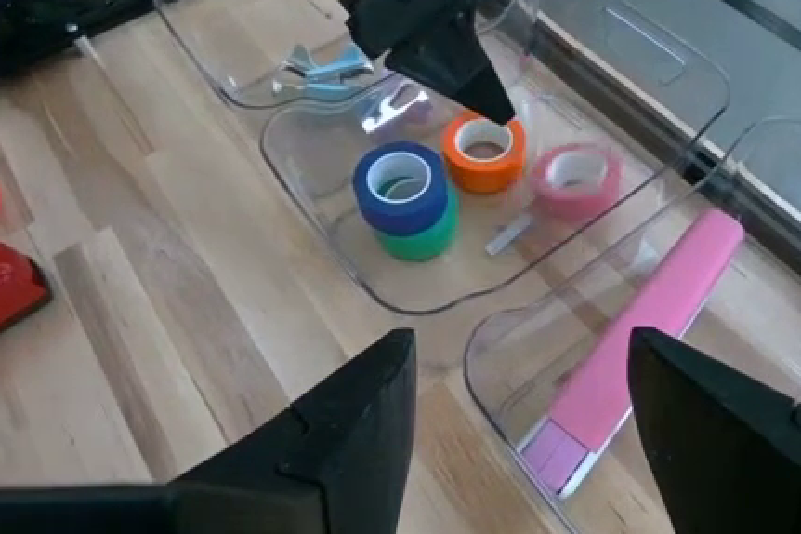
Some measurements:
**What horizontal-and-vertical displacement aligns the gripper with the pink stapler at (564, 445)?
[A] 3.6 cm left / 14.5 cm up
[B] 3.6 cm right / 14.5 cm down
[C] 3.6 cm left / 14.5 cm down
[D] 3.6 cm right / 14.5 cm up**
B

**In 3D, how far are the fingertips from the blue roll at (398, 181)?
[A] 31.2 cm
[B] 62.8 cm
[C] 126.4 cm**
A

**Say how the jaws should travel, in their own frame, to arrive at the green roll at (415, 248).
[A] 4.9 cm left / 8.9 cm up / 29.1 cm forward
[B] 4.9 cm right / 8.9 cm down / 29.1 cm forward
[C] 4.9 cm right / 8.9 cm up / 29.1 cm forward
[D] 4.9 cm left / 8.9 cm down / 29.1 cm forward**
D

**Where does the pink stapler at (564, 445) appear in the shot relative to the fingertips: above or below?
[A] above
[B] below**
B

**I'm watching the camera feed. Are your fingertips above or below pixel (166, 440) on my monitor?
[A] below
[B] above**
B

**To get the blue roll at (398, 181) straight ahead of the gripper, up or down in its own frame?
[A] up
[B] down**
B

